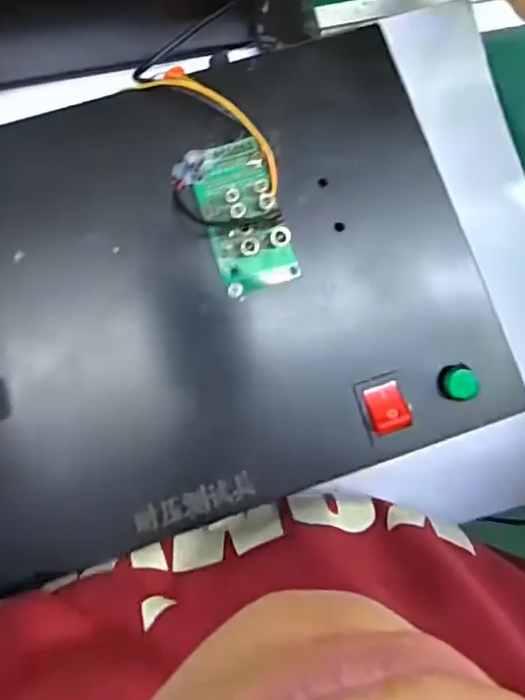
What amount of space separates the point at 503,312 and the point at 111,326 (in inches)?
14.21

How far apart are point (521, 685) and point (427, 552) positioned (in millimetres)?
64

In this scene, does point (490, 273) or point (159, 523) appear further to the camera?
point (490, 273)

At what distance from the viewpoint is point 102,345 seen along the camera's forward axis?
0.592 meters

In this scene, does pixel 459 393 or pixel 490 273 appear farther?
pixel 490 273

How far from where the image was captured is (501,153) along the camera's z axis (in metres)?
0.383

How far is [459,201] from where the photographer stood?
0.398 m

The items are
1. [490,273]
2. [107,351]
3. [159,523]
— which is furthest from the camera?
[107,351]

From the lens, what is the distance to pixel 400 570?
27.8 centimetres

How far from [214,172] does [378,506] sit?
0.188 meters

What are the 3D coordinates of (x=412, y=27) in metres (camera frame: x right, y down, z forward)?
(0.103, -0.224, 0.369)

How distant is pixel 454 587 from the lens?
0.872 feet

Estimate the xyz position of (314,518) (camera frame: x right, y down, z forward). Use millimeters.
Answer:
(22, 74, 315)

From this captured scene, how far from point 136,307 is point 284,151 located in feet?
1.051

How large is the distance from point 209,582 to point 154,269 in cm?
34.8

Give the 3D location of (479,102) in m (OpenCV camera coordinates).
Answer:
(0.144, -0.169, 0.375)

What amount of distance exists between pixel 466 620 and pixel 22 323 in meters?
0.436

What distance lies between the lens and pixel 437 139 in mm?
389

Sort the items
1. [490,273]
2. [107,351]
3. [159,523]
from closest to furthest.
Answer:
1. [159,523]
2. [490,273]
3. [107,351]

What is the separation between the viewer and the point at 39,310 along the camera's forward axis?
54.5cm

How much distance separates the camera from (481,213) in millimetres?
395

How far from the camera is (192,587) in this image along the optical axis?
287 millimetres
